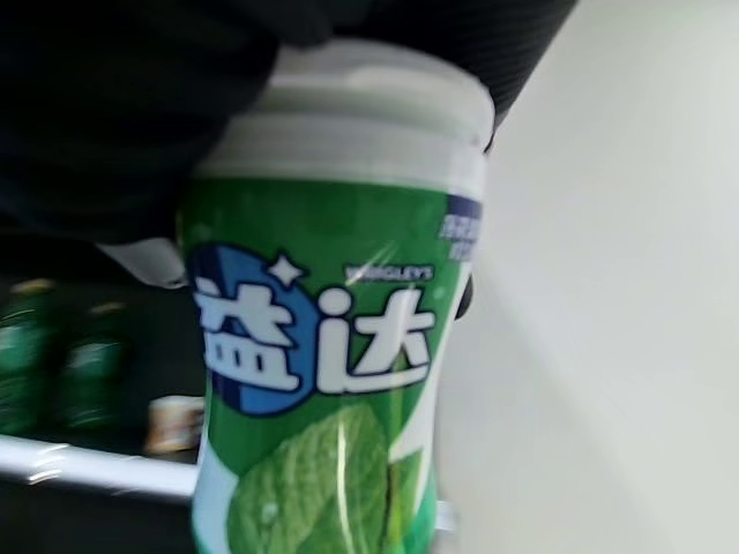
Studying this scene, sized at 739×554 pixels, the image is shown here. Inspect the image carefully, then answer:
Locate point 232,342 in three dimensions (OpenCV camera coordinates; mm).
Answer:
(-22, 9, 67)

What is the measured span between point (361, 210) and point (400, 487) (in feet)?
0.174

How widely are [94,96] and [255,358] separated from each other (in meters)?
0.045

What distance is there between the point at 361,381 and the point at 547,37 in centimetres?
6.8

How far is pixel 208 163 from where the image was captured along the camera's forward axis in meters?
0.061

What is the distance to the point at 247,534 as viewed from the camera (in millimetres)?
67

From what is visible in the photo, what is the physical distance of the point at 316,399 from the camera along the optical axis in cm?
6.6

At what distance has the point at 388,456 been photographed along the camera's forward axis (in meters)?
0.070

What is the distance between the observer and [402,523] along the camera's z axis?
0.071 meters

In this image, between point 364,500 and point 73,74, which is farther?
point 364,500

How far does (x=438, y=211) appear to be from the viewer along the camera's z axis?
0.212 ft

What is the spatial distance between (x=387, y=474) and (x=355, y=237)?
4.5 cm

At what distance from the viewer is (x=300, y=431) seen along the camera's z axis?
0.066 meters

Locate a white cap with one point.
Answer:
[358,110]

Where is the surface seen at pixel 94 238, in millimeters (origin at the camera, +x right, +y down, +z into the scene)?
(-51, -11, 73)

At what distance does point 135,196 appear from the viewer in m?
0.063

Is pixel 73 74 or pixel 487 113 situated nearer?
pixel 73 74

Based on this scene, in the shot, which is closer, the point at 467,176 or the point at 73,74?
the point at 73,74
